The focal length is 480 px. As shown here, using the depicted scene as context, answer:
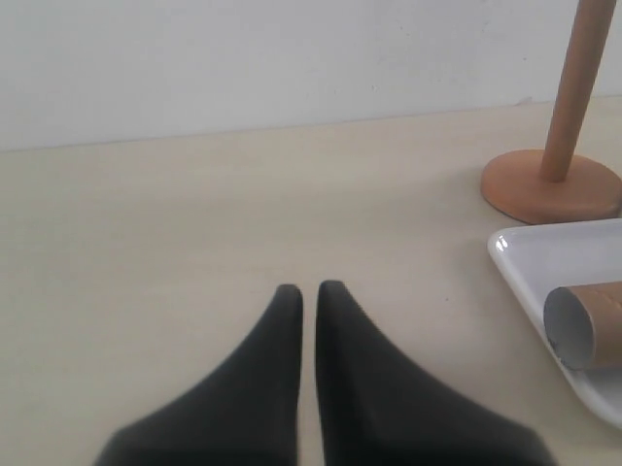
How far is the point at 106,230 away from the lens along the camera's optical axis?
1.600ft

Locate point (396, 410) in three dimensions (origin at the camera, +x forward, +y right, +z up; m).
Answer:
(0.062, 0.011, -0.026)

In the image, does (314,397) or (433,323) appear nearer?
(314,397)

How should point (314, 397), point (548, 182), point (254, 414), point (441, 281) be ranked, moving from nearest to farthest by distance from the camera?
1. point (254, 414)
2. point (314, 397)
3. point (441, 281)
4. point (548, 182)

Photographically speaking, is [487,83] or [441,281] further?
[487,83]

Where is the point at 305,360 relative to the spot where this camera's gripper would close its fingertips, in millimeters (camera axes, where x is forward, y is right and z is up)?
(216, -4, -73)

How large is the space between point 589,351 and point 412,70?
0.471 m

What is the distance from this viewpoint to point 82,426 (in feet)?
0.986

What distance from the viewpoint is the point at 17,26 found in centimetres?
57.8

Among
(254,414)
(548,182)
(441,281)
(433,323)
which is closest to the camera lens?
(254,414)

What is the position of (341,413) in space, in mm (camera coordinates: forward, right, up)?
(72, 5, -30)

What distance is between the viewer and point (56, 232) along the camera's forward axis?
492 millimetres

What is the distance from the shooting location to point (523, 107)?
687 mm

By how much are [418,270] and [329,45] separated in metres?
0.354

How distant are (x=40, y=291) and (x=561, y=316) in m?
0.402

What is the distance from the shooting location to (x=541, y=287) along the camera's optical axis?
1.224 feet

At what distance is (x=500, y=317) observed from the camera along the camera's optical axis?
13.87 inches

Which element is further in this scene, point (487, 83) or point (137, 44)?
point (487, 83)

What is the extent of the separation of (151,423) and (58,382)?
0.324 meters

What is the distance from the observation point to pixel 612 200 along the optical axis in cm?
44.2

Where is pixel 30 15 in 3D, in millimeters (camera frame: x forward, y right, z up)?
(572, -330, 233)

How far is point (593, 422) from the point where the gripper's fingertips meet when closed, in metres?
0.244

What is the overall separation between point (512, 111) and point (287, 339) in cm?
68.1

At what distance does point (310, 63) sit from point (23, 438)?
1.674ft

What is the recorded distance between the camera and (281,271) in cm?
41.4

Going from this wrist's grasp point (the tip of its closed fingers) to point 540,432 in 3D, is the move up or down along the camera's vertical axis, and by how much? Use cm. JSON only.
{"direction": "down", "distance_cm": 9.5}

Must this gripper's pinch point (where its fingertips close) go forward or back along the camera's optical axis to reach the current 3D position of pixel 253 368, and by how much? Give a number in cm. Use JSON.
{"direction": "back", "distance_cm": 4.4}
